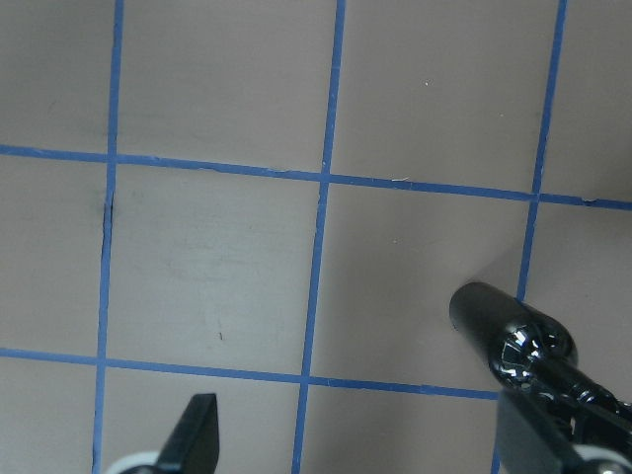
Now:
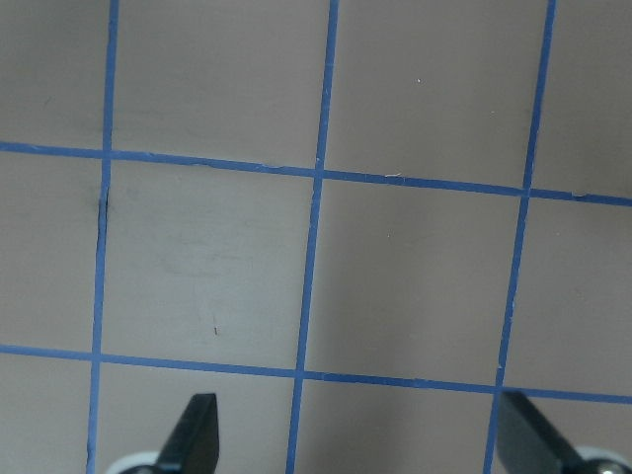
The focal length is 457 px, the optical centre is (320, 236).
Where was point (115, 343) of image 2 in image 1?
[120, 347]
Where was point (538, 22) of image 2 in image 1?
[549, 23]
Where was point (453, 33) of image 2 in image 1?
[462, 35]
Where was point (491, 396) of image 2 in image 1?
[498, 403]
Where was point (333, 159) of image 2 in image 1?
[339, 163]
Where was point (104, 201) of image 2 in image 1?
[109, 206]
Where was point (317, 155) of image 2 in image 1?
[323, 159]
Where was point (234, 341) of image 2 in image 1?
[239, 346]
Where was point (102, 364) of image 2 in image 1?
[107, 369]
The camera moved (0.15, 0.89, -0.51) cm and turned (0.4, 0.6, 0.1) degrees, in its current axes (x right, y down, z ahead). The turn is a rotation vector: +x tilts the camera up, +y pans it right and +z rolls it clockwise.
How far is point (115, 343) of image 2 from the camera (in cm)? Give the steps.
Match in image 1: (120, 347)
Lens distortion: small
Corrected for the turn = (120, 347) rotated by (-0.4, -0.6, -0.1) degrees = (114, 351)
Shift in y = 351 - 343 = 8 px, too small to triangulate
Depth by eye ≈ 53.7 cm
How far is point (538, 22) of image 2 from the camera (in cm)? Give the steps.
Match in image 1: (549, 23)
Lens distortion: small
Corrected for the turn = (549, 23) rotated by (-0.4, -0.6, -0.1) degrees = (542, 28)
Shift in y = 28 - 22 = 6 px, too small to triangulate
Depth by eye ≈ 50.9 cm
